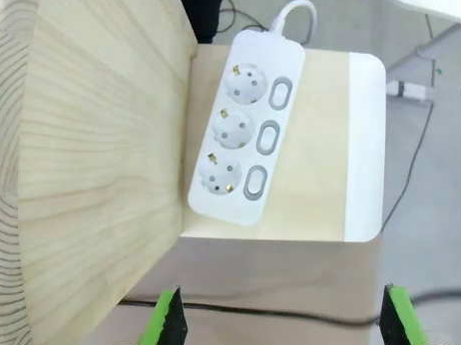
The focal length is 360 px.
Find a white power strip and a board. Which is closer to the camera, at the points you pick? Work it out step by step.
White power strip: at (242, 131), depth ≈ 31.6 cm
Board: at (318, 140), depth ≈ 36.1 cm
Depths: 31.6 < 36.1
Answer: white power strip
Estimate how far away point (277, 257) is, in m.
0.42
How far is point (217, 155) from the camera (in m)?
0.32
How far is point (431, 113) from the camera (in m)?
1.33
